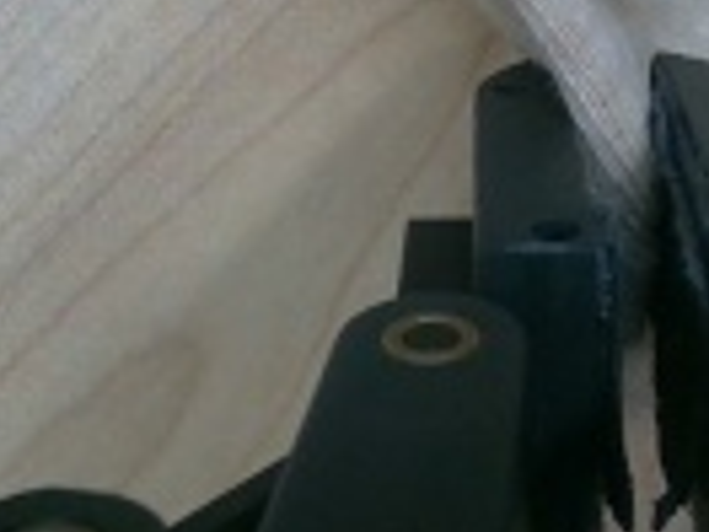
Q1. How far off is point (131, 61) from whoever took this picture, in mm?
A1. 108

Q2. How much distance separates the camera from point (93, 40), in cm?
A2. 10.8

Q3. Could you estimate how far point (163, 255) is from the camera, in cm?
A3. 10.9

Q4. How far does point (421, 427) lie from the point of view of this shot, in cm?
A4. 6.7

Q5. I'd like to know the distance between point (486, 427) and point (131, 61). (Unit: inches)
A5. 2.2

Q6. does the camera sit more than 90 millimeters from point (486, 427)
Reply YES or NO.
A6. NO

